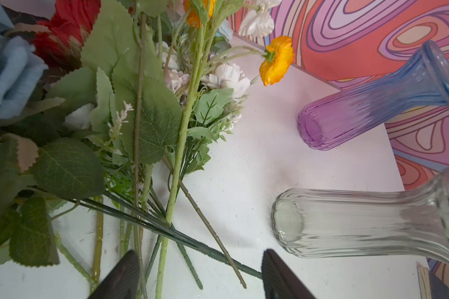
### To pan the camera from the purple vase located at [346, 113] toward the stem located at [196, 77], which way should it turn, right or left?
left

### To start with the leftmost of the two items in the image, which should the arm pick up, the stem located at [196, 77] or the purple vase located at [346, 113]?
the stem

